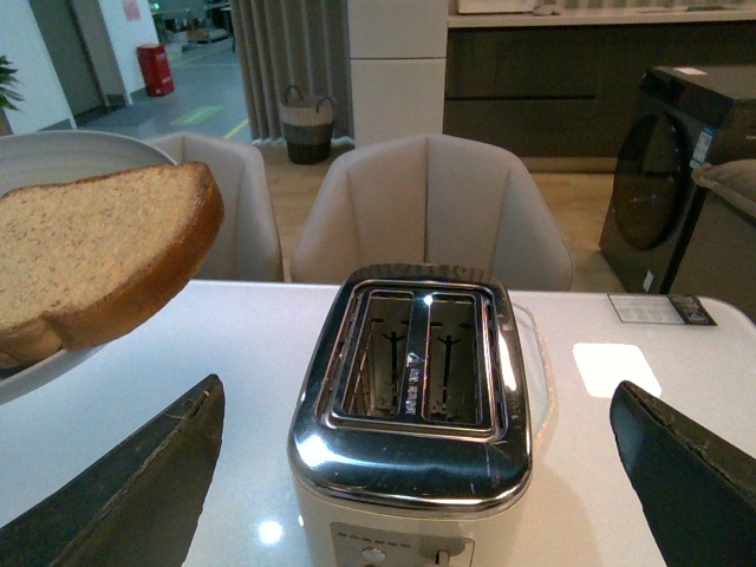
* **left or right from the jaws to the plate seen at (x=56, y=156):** Left.
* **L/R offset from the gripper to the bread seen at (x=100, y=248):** 130 millimeters to the left.
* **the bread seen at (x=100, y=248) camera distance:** 205 millimeters.
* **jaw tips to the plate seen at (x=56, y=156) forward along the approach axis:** 225 millimeters.
